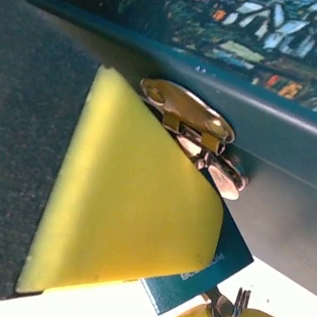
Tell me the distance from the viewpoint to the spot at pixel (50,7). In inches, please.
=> ~3.8 inches.
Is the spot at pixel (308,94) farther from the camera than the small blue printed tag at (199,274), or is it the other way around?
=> The small blue printed tag at (199,274).
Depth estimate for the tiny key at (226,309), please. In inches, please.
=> ~3.3 inches.
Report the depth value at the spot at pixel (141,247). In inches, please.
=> ~2.7 inches.
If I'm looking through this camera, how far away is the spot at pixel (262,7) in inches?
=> ~3.1 inches.
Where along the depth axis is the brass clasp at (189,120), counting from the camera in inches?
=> ~3.3 inches.
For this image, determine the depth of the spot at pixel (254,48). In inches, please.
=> ~2.9 inches.
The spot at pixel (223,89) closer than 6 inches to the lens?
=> Yes.
